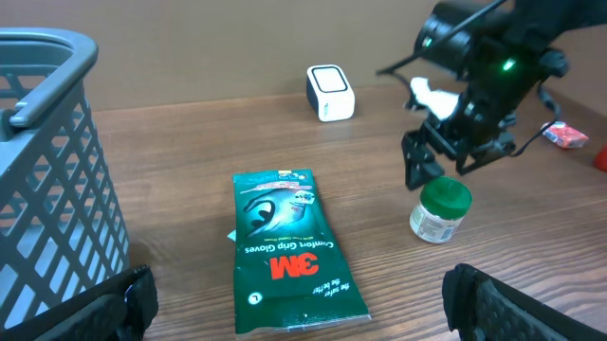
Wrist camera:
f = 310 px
Alignment to the packet near x=296, y=290, two components please: lateral and vertical.
left by 1.0cm, then down by 19.4cm
Does the green-lidded jar near x=446, y=197 sit on the left-hand side of the gripper in this picture?
no
find the forward offset of the packet near x=296, y=290 from the fingertips along the tool axis
~17.6cm
